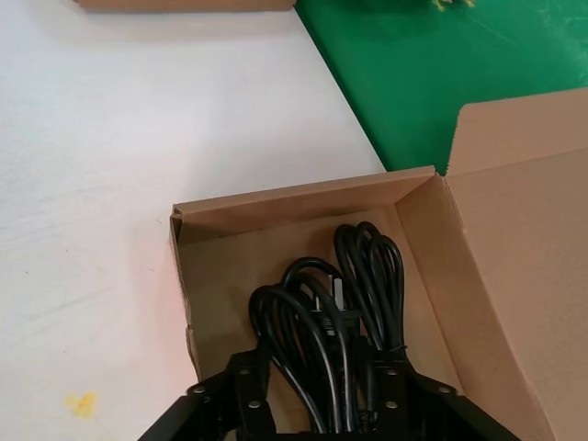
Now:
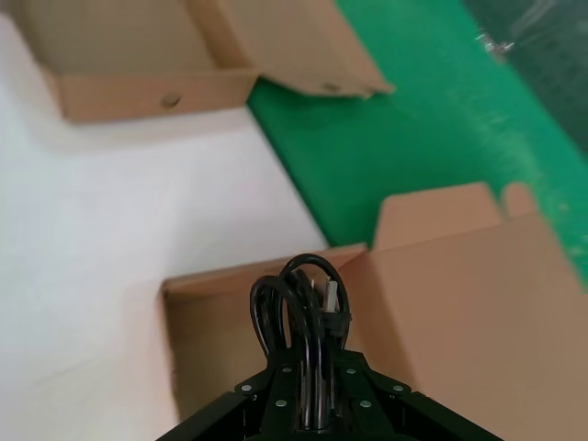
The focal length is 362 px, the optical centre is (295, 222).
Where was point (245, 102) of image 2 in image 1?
[294, 5]
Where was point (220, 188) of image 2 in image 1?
[260, 102]
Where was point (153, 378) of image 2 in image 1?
[174, 321]
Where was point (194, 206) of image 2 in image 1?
[228, 120]
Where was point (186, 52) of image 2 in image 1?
out of view
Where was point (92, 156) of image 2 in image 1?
[106, 53]
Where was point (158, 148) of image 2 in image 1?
[186, 49]
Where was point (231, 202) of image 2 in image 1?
[273, 119]
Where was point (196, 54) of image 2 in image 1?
out of view
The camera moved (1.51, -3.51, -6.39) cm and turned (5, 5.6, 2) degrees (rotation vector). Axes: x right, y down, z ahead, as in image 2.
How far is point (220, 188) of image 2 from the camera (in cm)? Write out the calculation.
Same point in image 1: (260, 102)
Lens distortion: small
Corrected for the turn = (260, 102) rotated by (-5, -5.6, -2) degrees = (222, 137)
Disparity in y = 137 - 188 = -51 px
Pixels from centre = 137 - 222 = -85 px
Depth = (focal length * move down - pixels from centre * move ahead) / disparity = (362 * (-3.51) - (-85) * (-6.39)) / (-51) = (-1270.62 - 543.15) / (-51) = -1813.77 / (-51) = 35.6 cm
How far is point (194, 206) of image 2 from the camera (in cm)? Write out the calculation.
Same point in image 1: (228, 120)
Lens distortion: small
Corrected for the turn = (228, 120) rotated by (-5, -5.6, -2) degrees = (189, 154)
Disparity in y = 154 - 206 = -52 px
Pixels from centre = 154 - 222 = -68 px
Depth = (focal length * move down - pixels from centre * move ahead) / disparity = (362 * (-3.51) - (-68) * (-6.39)) / (-52) = (-1270.62 - 434.52) / (-52) = -1705.14 / (-52) = 32.8 cm
